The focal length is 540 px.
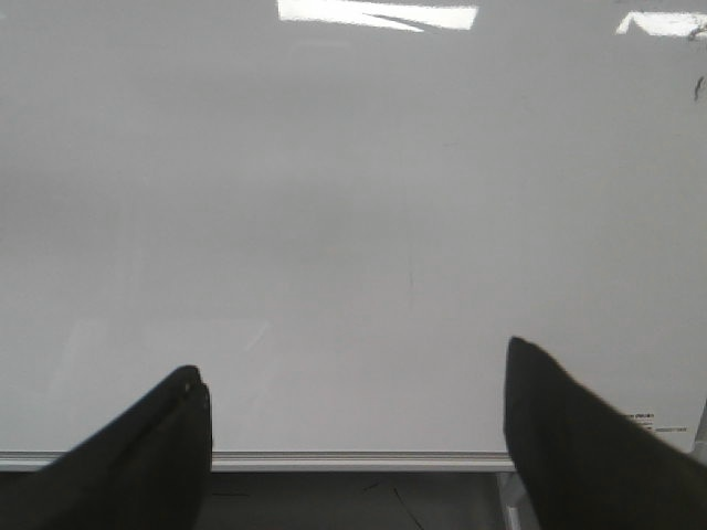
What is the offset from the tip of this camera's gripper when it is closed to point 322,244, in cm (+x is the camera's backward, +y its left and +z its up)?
(-25.6, 2.2, 3.7)

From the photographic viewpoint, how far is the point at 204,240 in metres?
0.37

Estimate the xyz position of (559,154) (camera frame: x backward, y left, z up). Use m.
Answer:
(-0.351, -0.134, 0.063)

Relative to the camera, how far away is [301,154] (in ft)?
1.14

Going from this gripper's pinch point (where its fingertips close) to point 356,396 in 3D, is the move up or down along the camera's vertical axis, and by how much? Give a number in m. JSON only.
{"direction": "down", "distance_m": 0.080}

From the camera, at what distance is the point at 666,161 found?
0.35 m

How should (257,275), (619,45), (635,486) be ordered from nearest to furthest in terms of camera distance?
(635,486) → (619,45) → (257,275)

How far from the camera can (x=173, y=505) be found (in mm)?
95

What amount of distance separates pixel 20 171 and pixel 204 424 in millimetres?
311

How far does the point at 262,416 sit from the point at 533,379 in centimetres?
35.9

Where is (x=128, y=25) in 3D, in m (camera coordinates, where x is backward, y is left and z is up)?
(-0.318, 0.128, 0.131)

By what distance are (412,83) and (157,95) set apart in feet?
0.51

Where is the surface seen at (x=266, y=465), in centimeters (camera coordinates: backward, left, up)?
(-43.9, 6.7, -17.1)

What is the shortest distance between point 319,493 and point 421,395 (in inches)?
30.52

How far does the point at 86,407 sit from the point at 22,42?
0.860ft

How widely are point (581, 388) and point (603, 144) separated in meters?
0.29

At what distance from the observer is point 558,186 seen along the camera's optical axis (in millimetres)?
359

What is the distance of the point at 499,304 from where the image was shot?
392 mm

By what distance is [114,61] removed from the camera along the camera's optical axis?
1.067 feet

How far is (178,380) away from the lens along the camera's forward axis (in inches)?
4.08

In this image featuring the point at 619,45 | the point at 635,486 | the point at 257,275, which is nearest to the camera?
the point at 635,486

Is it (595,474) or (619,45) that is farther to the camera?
(619,45)

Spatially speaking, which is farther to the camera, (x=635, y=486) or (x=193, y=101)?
(x=193, y=101)

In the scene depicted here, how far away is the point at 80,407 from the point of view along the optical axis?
0.42 m

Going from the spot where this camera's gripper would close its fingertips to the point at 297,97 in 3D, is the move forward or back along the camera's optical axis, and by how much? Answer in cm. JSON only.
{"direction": "forward", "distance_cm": 21.9}

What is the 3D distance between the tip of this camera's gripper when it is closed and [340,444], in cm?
34.6

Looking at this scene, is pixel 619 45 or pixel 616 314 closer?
pixel 619 45
